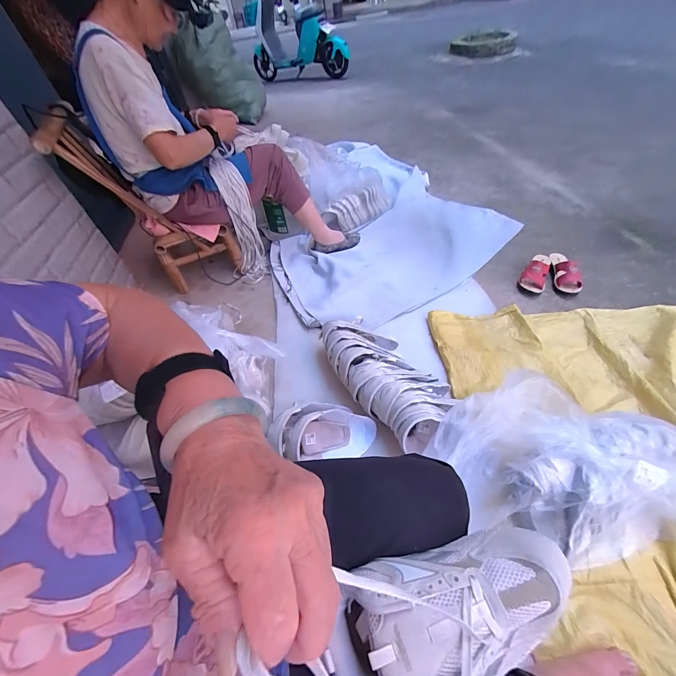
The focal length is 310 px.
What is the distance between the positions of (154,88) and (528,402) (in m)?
1.277

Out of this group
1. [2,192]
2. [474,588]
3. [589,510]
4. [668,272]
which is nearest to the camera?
[474,588]

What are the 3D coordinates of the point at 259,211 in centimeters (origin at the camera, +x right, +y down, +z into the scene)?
(-38.2, -61.2, 152.4)

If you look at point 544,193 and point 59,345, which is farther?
point 544,193

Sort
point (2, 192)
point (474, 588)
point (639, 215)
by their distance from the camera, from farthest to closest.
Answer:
point (639, 215), point (2, 192), point (474, 588)

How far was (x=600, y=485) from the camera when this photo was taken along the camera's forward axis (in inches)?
23.06

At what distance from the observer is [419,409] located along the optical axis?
0.722 meters

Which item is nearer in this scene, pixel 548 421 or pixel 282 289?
pixel 548 421

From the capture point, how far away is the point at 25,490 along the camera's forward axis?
0.515 feet

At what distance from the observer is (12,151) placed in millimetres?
853

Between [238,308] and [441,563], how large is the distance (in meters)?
1.064

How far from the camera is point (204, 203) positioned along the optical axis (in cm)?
108.7

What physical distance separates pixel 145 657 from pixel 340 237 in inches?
52.52

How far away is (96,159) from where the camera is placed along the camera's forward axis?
3.466 feet

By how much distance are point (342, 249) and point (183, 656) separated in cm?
130.2

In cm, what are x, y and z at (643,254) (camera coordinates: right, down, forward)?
(127.2, -34.8, 131.1)

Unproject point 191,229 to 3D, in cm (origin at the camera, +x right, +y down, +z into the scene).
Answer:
(-52.6, -38.8, 112.8)

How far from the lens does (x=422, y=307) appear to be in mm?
1114

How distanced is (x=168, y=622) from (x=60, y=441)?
129 mm

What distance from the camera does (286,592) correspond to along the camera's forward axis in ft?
0.426

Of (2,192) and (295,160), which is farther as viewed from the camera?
(295,160)

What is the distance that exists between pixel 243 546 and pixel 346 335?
76.2 centimetres

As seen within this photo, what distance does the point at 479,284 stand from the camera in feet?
3.965
